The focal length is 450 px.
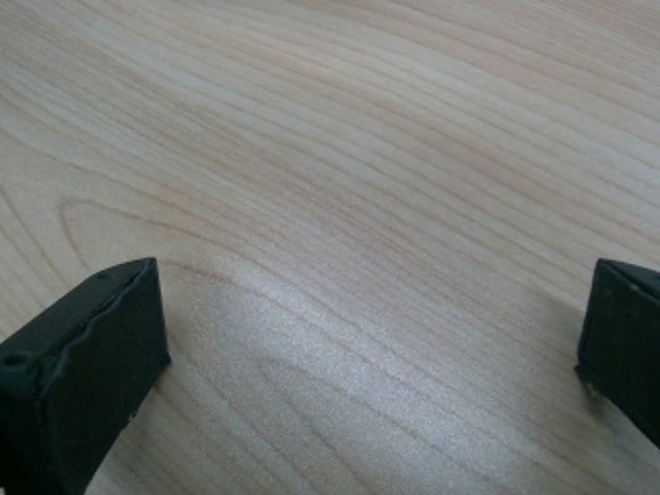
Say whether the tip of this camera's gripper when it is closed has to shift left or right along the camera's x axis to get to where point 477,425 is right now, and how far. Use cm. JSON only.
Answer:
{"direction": "right", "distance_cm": 2.0}

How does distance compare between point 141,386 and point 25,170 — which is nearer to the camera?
point 141,386

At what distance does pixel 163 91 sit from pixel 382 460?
0.116m

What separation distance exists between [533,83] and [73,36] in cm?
14.6

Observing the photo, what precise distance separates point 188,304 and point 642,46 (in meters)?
0.157

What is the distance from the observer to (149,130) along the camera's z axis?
126 mm

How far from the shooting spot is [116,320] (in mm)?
66

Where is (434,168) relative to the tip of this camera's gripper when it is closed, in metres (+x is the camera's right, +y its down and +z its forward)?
(0.018, -0.028, 0.007)

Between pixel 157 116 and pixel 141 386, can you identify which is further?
pixel 157 116

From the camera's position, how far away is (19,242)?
10.9 cm

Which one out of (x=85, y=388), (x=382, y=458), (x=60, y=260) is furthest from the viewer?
(x=60, y=260)

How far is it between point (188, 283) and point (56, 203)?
0.143ft

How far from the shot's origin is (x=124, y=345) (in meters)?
0.069

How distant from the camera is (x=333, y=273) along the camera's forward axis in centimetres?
10.6

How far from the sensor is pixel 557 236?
11.0cm

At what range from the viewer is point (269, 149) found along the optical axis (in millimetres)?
123

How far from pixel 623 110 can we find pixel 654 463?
0.310 ft

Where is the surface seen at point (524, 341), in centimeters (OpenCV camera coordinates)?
(4.3, 2.1, 9.8)

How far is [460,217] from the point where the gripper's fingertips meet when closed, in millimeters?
27

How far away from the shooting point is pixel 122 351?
0.223ft

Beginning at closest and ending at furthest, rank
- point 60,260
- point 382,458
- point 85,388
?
point 85,388
point 382,458
point 60,260

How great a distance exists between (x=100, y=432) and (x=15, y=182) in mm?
87

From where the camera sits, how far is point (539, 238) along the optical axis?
0.109 m

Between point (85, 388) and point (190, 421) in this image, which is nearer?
point (85, 388)

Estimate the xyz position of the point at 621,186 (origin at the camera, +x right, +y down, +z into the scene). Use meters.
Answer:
(0.076, -0.016, 0.116)

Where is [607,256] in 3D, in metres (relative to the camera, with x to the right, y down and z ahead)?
(0.067, 0.002, 0.107)

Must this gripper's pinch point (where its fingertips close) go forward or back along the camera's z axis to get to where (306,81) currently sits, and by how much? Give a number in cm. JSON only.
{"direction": "forward", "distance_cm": 2.2}
